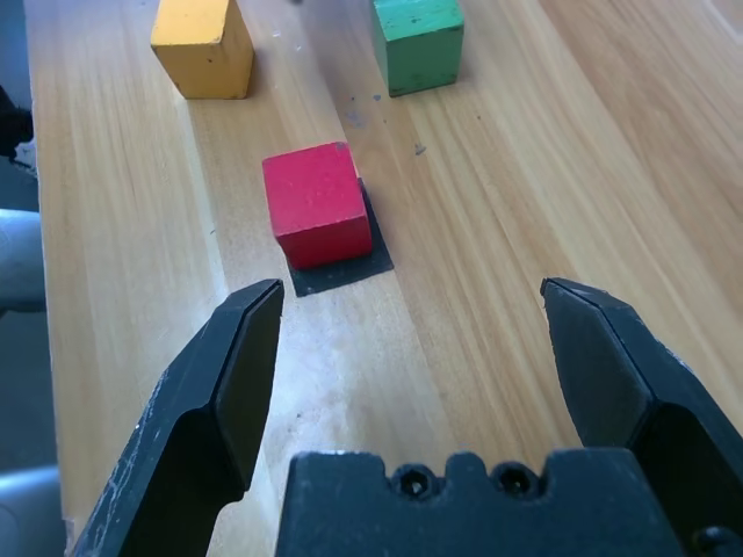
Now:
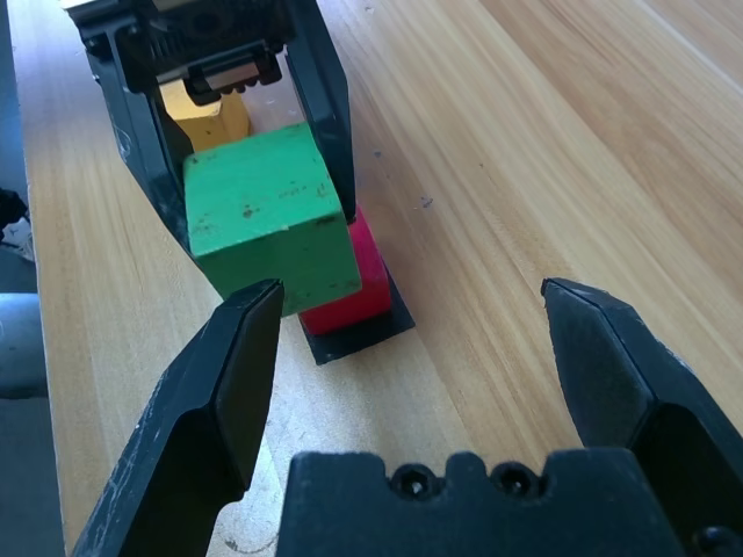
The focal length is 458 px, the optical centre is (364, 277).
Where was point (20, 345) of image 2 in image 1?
[25, 261]
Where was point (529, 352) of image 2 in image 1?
[499, 303]
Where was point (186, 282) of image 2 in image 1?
[180, 208]
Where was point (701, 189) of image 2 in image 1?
[695, 161]
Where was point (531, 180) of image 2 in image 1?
[526, 137]
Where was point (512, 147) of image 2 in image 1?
[512, 102]
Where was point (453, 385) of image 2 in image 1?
[422, 327]
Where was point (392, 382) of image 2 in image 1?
[366, 319]
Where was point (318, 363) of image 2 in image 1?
[298, 295]
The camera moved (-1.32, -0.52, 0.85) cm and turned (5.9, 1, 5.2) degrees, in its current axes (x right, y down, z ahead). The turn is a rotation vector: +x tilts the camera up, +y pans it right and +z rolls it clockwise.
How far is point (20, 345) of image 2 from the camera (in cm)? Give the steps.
Match in image 1: (25, 261)
Lens distortion: small
With the camera's turn undone = (25, 261) rotated by (-5.9, -1, -5.2) degrees = (13, 340)
Shift in x = 13 - 20 = -7 px, too small to triangulate
Depth by eye ~ 41.2 cm
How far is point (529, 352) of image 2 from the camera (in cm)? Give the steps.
Match in image 1: (499, 303)
Lens distortion: small
With the camera's turn undone = (499, 303) rotated by (-5.9, -1, -5.2) degrees = (496, 338)
Shift in x = 496 - 529 = -33 px
Pixels from centre = 496 - 364 = 132 px
Depth = (focal length * move right - pixels from centre * move ahead) / shift = (458 * (-1.32) - 132 * 0.85) / (-33) = (-604.56 - 112.2) / (-33) = -716.76 / (-33) = 21.7 cm
